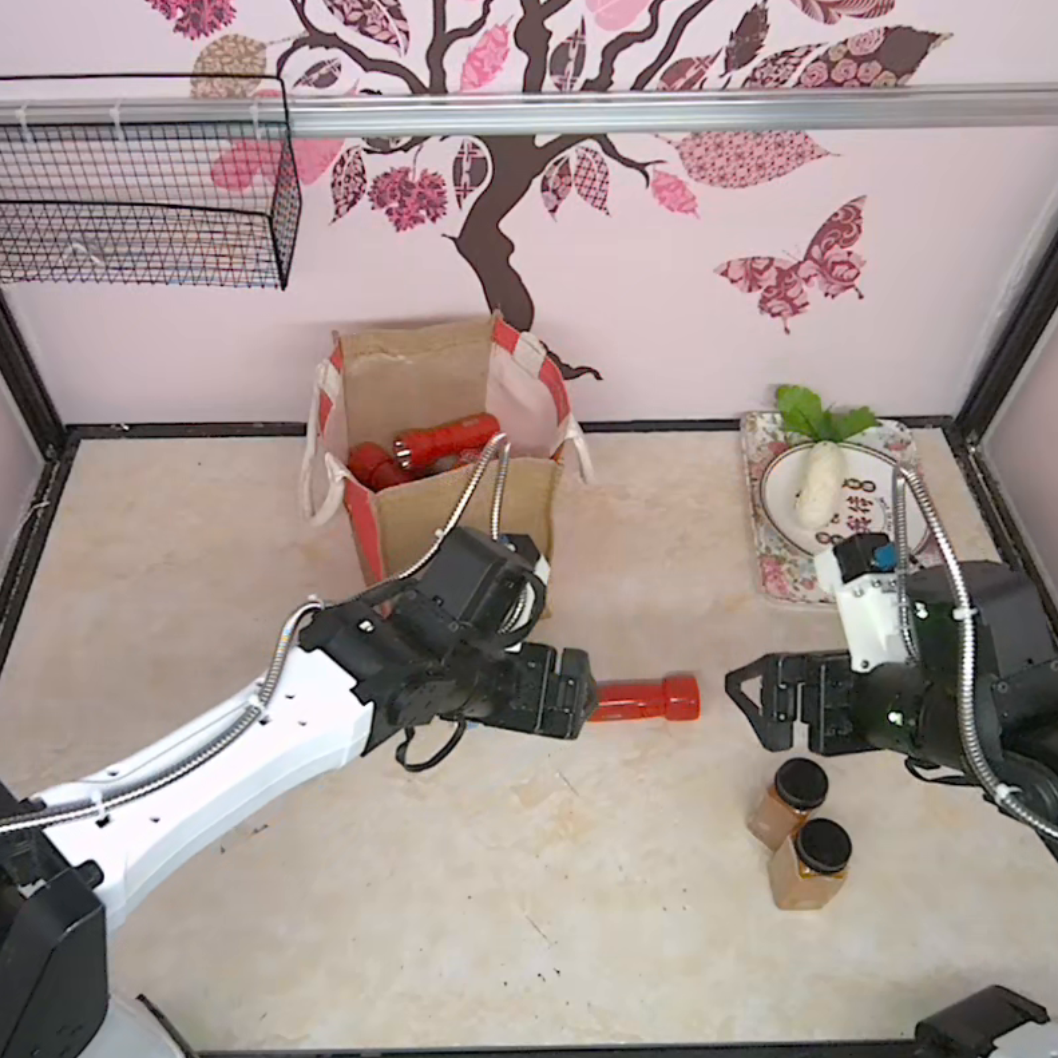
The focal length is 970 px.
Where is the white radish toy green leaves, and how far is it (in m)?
(827, 431), 1.191 m
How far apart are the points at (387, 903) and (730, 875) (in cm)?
31.2
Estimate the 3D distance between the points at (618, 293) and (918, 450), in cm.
42.2
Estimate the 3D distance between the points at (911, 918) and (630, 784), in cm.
26.7
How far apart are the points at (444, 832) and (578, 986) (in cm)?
17.7
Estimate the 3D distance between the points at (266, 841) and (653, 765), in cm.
37.5
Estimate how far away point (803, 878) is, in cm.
80.0
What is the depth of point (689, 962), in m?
0.84
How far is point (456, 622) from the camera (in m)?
0.62
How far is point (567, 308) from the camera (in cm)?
117.5
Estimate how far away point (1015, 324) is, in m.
1.15
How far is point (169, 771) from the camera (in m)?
0.47
